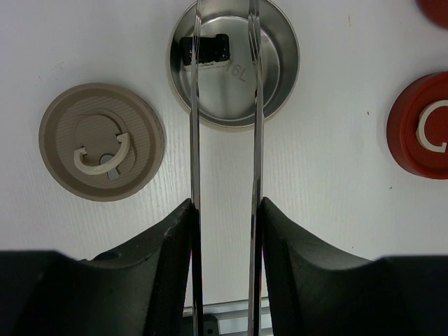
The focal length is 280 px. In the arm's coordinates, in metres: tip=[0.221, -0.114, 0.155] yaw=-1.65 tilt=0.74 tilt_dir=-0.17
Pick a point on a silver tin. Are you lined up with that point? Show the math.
Silver tin: pixel (279, 66)
Where the gripper would land if lowered straight down: (216, 167)
Offset right in the image ~ 0.064 m
Offset up in the image ~ 0.101 m
Image right, in the arm's axes = (cos(yaw), sin(yaw)) = (cos(-1.65), sin(-1.65)) = (-0.079, -0.997)
Image up, in the arm's axes = (-sin(yaw), cos(yaw)) = (0.997, -0.079)
Move = offset right * image right + offset up * image up = 0.064 * (-0.079, -0.997) + 0.101 * (0.997, -0.079) = (0.096, -0.072) m
Goal = tip + move = (0.221, -0.114) + (0.096, -0.072) = (0.317, -0.186) m
Distance to move = sqrt(0.096**2 + (-0.072)**2) = 0.120 m
Lined up (within 0.02 m)? 0.120 >= 0.02, so no
